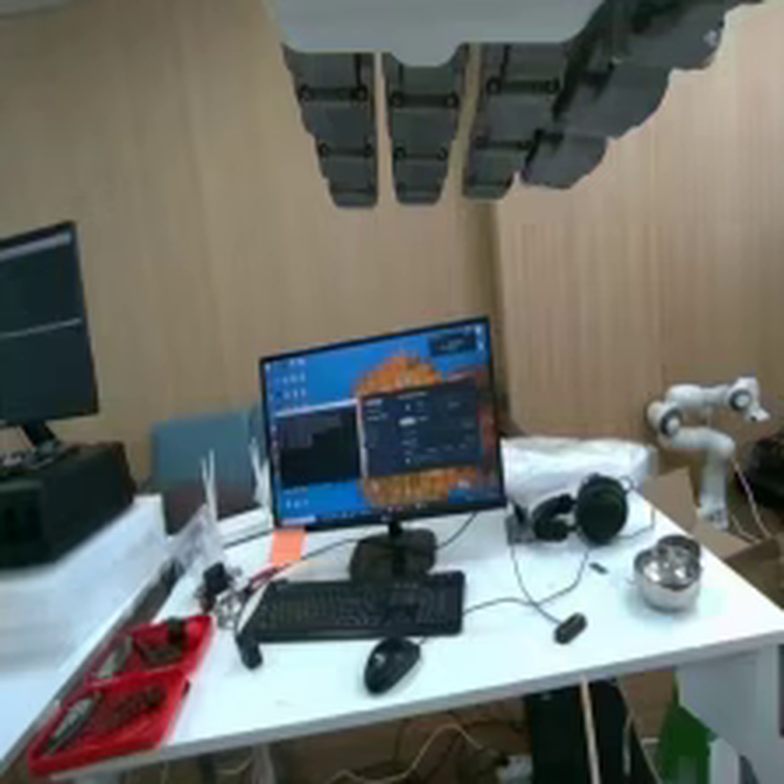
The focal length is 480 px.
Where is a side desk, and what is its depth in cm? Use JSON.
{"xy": [491, 656], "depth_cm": 79.1}
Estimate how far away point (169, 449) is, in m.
2.52
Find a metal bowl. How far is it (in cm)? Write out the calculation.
Location: (670, 572)
Opposite edges: (635, 579), (698, 579)
Span in the image = 698 - 635 = 63 px
Real span ≈ 10.3 cm
Depth = focal length · real span / span in the image = 480 · 10.3 / 63 = 78.5 cm
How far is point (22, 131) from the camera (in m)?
2.46
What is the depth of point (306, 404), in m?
1.11
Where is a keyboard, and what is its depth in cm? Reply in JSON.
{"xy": [355, 607], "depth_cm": 95.4}
